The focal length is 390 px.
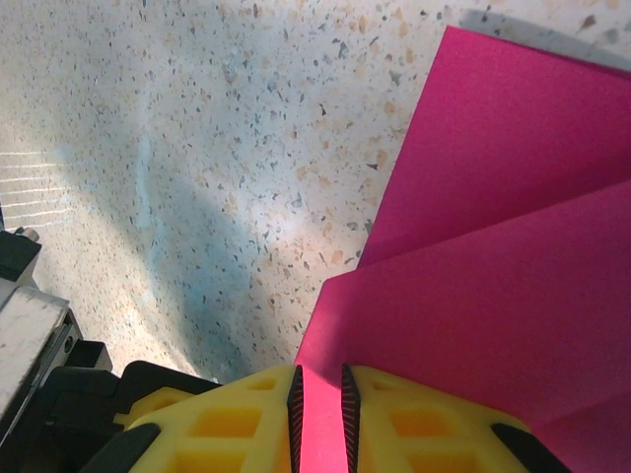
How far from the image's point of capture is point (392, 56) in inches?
3.39

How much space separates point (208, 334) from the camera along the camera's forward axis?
0.565 ft

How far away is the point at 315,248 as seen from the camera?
115 mm

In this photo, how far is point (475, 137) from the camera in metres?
0.069

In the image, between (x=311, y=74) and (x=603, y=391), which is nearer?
(x=603, y=391)

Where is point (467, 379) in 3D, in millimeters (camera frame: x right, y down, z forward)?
(28, 25, 70)

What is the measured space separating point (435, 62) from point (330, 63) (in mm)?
32

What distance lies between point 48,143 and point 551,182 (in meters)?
0.336

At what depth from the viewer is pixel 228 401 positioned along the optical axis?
0.071 m

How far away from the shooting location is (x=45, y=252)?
0.366 metres

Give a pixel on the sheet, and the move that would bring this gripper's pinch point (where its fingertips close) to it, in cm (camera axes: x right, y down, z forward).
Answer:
(493, 246), offset (2.9, -3.4, -2.8)

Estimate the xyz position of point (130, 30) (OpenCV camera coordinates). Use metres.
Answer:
(-0.081, -0.091, 0.166)

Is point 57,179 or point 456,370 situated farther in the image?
point 57,179

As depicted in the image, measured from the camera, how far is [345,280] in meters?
0.088

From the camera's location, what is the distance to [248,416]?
0.224 ft

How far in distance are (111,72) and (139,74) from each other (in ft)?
0.102

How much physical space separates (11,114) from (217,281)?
337 millimetres

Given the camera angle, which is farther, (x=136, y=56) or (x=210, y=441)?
(x=136, y=56)
